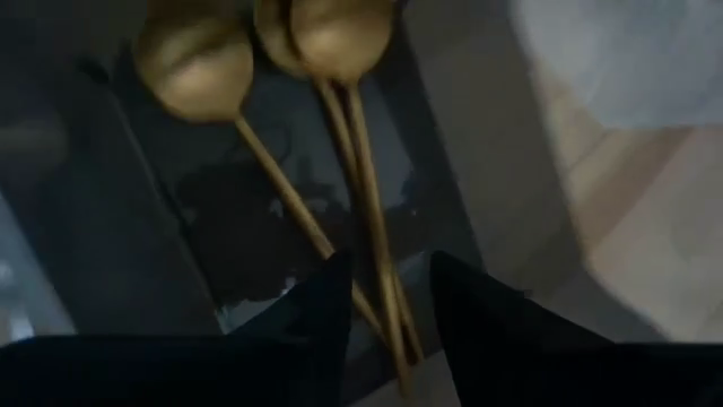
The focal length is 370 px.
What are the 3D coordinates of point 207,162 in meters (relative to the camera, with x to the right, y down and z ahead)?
(-0.058, -0.017, 0.136)

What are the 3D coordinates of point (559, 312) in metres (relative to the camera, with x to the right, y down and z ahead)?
(0.111, 0.060, 0.206)

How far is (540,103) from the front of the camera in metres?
0.193

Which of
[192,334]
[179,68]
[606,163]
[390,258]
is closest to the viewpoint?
[179,68]

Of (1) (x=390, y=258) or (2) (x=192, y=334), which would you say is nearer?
(2) (x=192, y=334)

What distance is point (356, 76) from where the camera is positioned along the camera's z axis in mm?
138

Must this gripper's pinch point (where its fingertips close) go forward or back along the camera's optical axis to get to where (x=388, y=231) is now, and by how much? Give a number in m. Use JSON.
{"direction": "forward", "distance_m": 0.055}

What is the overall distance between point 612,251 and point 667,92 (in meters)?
0.108

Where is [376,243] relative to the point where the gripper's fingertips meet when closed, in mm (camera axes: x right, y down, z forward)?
(-5, -3, 47)

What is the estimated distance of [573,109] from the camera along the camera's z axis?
0.201 meters

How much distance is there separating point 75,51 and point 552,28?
0.214m

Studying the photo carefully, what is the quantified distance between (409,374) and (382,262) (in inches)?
2.30

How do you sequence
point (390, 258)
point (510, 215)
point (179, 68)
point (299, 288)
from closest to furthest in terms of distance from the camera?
point (299, 288) < point (179, 68) < point (390, 258) < point (510, 215)

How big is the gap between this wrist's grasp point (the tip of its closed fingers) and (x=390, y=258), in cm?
5.2

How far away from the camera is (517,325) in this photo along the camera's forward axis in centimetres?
6.3

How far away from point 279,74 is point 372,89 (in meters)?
0.040

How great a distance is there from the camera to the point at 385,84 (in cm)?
16.2

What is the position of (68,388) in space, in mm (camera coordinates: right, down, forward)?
(-29, 17, 35)

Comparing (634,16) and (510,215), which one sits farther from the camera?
(634,16)

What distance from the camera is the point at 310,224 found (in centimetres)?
14.5

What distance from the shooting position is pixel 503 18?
0.595ft

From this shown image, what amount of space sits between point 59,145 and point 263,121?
0.219ft

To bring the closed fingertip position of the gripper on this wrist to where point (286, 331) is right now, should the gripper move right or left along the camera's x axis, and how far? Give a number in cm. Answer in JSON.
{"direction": "left", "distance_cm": 2.3}

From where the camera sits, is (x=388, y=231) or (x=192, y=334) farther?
(x=388, y=231)

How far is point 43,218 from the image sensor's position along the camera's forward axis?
12.0 cm

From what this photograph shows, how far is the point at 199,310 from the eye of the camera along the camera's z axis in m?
0.138

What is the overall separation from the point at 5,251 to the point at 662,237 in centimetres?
33.1
